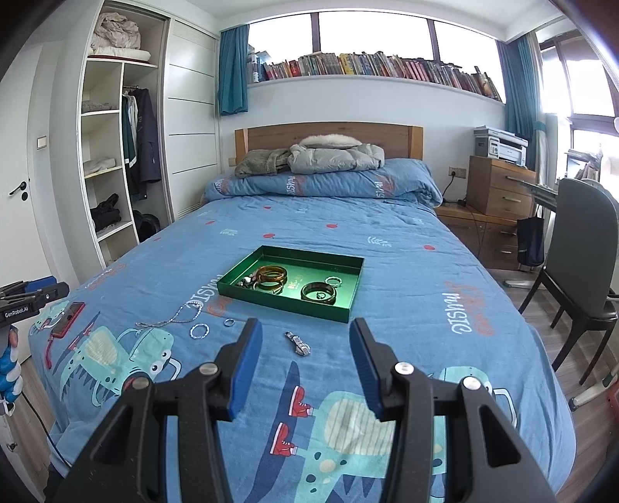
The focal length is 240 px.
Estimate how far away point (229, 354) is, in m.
0.087
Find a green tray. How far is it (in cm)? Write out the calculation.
Position in the image: (306, 266)
Opposite edges: (233, 267), (356, 290)
Size in the image = √((356 - 233)² + (290 - 267)²) = 125 px
Actual size ≈ 30.5 cm
Distance = focal length × actual size / size in the image = 240 × 30.5 / 125 = 58.6 cm
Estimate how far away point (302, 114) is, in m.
1.689
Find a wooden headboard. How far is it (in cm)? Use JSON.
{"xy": [398, 140], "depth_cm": 157.6}
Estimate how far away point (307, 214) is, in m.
1.087
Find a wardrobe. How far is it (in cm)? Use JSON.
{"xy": [194, 72], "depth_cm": 134.0}
